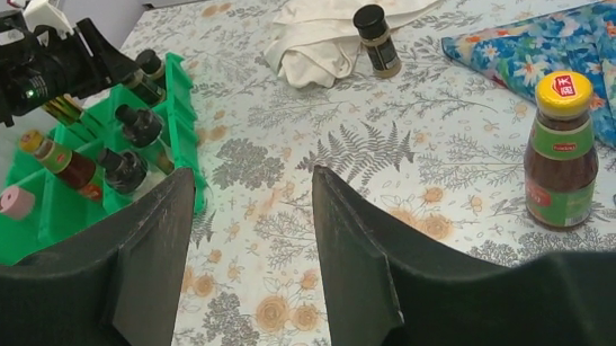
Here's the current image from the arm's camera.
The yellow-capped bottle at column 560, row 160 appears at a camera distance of 33.8 cm.
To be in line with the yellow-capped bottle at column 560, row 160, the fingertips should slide 23.6 cm right.
